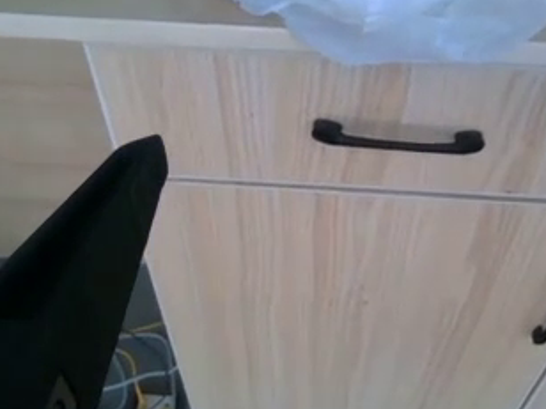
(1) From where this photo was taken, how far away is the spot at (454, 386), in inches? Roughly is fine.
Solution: 28 in or so.
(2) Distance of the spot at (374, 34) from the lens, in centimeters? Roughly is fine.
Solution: Somewhere near 32 cm.
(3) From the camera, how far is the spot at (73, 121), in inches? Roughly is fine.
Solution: Looks like 42 in.
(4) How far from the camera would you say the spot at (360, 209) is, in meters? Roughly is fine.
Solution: That's 0.50 m.
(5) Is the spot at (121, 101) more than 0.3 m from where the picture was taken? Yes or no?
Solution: Yes
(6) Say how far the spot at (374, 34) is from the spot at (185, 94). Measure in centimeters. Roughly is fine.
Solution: I'd say 16 cm.
